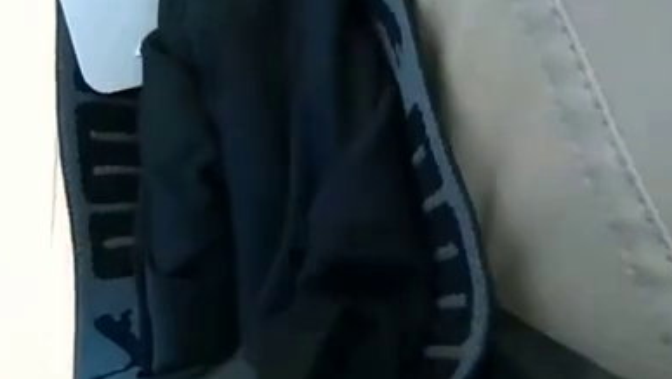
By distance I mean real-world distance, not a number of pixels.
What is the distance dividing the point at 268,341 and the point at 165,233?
0.052 m

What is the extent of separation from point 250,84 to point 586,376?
7.9 centimetres

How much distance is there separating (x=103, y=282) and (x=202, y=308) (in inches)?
1.12

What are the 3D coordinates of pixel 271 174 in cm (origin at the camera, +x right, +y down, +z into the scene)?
(-1.2, -0.3, 11.1)

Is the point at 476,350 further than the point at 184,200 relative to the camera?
No

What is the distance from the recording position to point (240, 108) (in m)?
0.113

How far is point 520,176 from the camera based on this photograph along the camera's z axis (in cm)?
8.6

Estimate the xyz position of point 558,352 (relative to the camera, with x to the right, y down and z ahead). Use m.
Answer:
(0.030, 0.022, 0.074)

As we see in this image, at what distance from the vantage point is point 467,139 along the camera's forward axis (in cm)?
9.3

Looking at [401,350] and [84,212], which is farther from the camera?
[84,212]

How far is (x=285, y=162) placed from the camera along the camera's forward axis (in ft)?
0.365

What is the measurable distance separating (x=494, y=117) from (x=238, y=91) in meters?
0.051

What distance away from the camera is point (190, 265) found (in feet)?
0.396

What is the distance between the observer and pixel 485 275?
0.276 feet

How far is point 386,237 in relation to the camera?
9.3 cm

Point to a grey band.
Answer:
(445,225)

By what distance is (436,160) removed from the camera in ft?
0.302
